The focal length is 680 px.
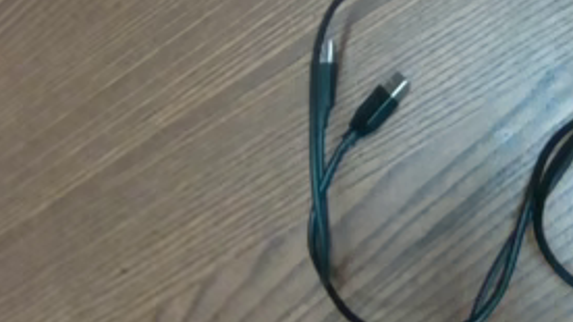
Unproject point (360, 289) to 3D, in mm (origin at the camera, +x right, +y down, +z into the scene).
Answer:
(42, 72, 376)

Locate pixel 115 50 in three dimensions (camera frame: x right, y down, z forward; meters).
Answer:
(-0.101, -0.067, 0.440)

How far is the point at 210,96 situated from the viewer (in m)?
0.416

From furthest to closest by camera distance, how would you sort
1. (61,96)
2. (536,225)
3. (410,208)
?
1. (61,96)
2. (410,208)
3. (536,225)

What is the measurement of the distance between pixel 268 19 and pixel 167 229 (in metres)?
0.137

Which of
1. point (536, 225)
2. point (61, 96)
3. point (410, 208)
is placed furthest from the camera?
point (61, 96)

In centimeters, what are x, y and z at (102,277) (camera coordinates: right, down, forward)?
(-10.6, 7.0, 43.0)

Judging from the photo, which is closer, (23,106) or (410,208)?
(410,208)

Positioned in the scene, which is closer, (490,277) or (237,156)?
(490,277)

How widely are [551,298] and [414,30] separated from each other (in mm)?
166

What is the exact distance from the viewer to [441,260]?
36.1 cm

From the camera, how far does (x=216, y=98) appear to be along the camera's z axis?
41.5 centimetres

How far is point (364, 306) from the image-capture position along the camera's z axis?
374 millimetres

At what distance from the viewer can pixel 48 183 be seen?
0.448 m

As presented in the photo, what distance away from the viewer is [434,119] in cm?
36.9

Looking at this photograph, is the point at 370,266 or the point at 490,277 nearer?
the point at 490,277

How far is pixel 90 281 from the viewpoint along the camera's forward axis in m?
0.433

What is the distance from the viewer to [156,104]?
42.8 cm

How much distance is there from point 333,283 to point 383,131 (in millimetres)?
90

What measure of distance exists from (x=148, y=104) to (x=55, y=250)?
10.5 centimetres

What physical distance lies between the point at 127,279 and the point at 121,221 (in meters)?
0.035

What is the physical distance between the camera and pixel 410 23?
0.378 m

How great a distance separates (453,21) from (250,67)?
122mm
